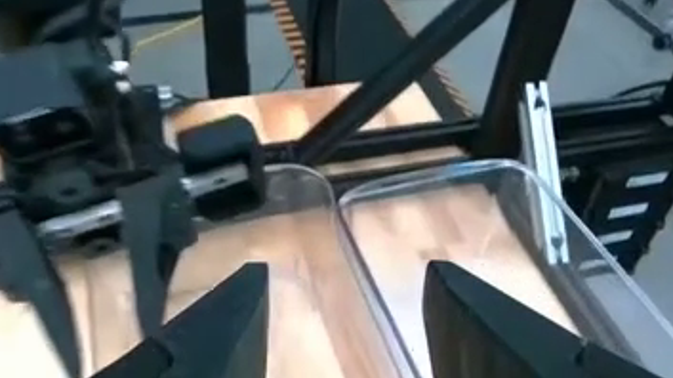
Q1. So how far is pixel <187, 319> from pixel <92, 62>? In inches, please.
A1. 8.5 inches

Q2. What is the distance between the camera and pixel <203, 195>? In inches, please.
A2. 12.5 inches

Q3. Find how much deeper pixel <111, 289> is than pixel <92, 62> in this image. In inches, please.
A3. 8.4 inches

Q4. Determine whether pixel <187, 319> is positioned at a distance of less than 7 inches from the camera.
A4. yes

